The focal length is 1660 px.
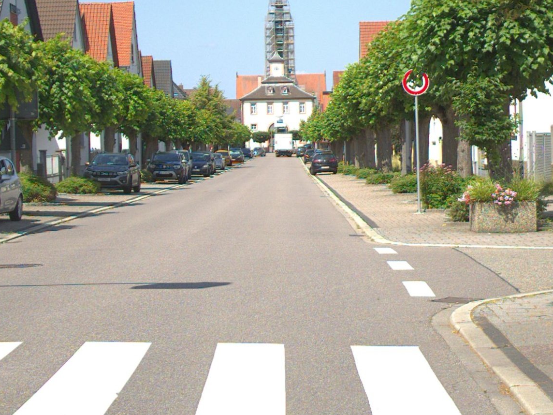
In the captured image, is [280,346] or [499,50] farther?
[499,50]

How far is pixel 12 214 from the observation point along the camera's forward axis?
3451 centimetres

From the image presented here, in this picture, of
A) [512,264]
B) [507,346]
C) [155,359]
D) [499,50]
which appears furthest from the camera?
[499,50]

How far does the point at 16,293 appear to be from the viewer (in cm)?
1719

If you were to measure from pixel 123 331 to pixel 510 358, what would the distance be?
3315mm

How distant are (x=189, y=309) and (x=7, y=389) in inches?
201

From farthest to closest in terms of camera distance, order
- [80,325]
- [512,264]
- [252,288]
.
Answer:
1. [512,264]
2. [252,288]
3. [80,325]

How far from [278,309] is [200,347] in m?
2.77

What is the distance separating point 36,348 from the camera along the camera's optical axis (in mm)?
12643

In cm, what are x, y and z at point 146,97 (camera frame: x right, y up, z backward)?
(-544, 455, -6933)

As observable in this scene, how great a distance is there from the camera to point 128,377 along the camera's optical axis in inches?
435

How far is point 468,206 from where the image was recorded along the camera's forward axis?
3084 cm

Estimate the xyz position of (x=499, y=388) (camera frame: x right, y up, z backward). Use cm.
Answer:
(144, -116, -1073)

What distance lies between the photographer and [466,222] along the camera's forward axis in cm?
3065

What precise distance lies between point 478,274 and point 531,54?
9643mm

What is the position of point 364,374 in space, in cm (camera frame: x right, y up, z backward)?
(60, -114, -1140)

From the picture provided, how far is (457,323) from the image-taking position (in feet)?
47.9

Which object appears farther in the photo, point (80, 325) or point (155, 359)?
point (80, 325)

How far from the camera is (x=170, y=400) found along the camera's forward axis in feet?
32.9

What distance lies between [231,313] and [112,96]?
147ft

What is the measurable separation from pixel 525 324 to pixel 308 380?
366cm

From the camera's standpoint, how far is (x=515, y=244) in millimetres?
25168

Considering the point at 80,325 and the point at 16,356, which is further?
the point at 80,325
